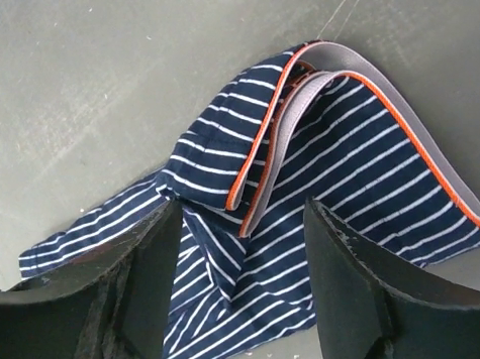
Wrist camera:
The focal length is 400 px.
Q: How far apart are the jaw tips and the striped fabric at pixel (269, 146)?
A: The striped fabric is 3 centimetres away.
